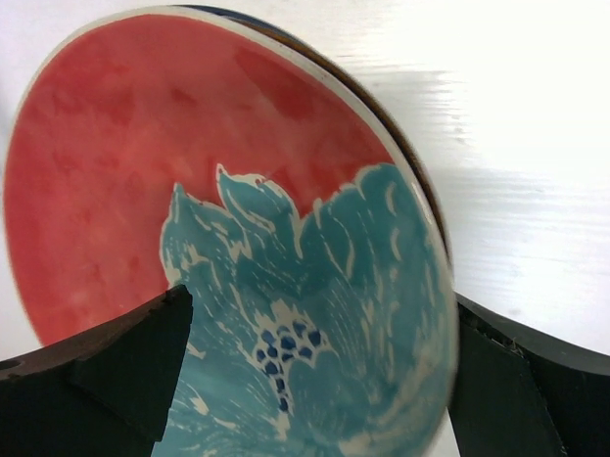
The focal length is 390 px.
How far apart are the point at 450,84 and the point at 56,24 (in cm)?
21.0

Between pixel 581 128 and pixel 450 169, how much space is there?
55 mm

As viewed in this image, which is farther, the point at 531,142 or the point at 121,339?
the point at 531,142

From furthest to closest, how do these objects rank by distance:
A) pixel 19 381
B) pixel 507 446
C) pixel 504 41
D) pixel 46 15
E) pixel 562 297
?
pixel 46 15, pixel 562 297, pixel 504 41, pixel 507 446, pixel 19 381

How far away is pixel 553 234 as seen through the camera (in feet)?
0.58

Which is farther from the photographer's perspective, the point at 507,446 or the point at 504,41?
the point at 504,41

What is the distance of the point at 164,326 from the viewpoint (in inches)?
4.78

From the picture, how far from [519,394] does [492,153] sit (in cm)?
12.3

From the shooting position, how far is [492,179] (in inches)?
6.96

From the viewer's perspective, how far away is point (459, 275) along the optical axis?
194mm

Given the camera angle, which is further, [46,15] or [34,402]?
[46,15]

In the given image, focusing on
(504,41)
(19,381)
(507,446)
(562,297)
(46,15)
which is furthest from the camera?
(46,15)

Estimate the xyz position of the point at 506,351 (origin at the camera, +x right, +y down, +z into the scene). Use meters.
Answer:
(0.046, 0.028, 0.085)

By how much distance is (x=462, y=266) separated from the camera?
0.632 ft

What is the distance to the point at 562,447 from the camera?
0.221 feet

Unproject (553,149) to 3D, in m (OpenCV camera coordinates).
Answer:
(0.110, -0.035, 0.167)

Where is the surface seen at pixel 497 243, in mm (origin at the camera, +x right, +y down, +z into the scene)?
(94, 7, 185)

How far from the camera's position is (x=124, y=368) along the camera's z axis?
95 millimetres

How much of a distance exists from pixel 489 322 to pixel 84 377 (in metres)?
0.10

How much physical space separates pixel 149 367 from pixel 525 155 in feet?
0.56

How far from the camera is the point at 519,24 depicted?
15.7cm

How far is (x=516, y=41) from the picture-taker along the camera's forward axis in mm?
159
